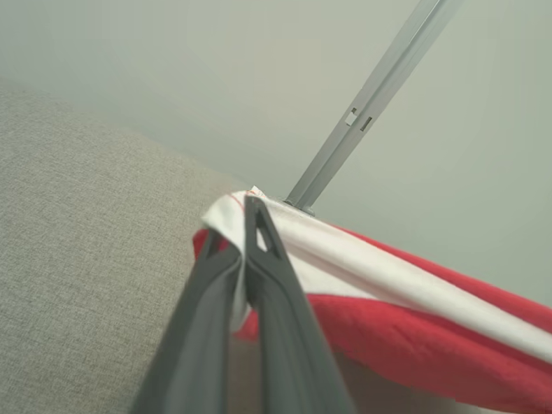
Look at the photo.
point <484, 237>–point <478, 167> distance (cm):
20.3
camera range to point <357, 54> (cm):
64.3
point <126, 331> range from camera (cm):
19.4
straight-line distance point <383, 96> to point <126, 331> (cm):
64.9
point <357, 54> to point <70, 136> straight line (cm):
53.0
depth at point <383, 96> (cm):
69.2
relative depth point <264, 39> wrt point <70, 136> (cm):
30.2
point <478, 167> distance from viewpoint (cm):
79.3
